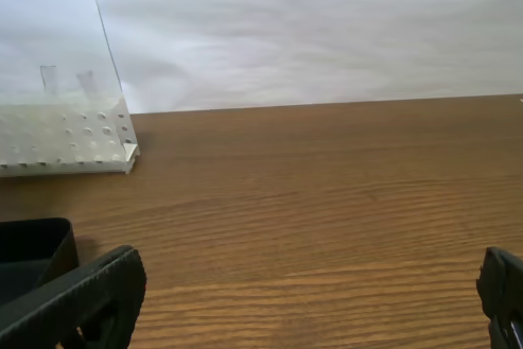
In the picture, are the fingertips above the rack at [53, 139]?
no

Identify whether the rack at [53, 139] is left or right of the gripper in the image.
left

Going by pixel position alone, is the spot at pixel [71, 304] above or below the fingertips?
below

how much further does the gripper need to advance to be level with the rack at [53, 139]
about 270 mm

